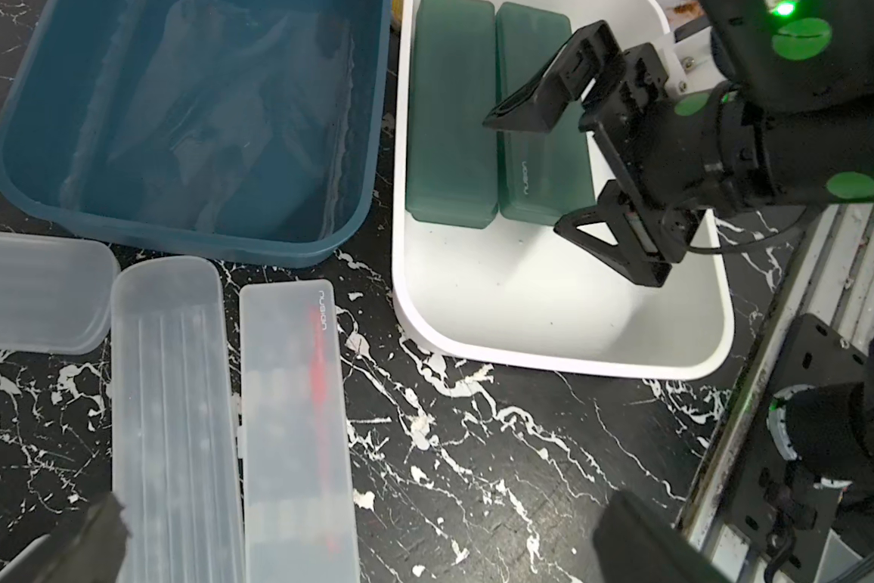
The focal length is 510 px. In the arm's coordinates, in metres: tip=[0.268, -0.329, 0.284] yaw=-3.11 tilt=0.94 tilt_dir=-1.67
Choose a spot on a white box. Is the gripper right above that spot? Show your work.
White box: pixel (504, 293)
Going straight down, the gripper lands at: (299, 504)
Offset right in the picture ≈ 0.157 m
Offset up in the picture ≈ 0.141 m
Picture right, in the arm's axes = (cos(yaw), sin(yaw)) = (cos(-3.11), sin(-3.11)) = (-1.000, -0.032)
Picture up, in the arm's axes = (-sin(yaw), cos(yaw)) = (0.032, -1.000)
Move = offset right * picture right + offset up * picture up = 0.157 * (-1.000, -0.032) + 0.141 * (0.032, -1.000) = (-0.152, -0.146) m
New position = tip + move = (0.268, -0.329) + (-0.152, -0.146) = (0.116, -0.475) m
Distance to move = sqrt((-0.152)^2 + (-0.146)^2) = 0.211 m
Lined up (within 0.02 m)? 0.211 >= 0.02, so no
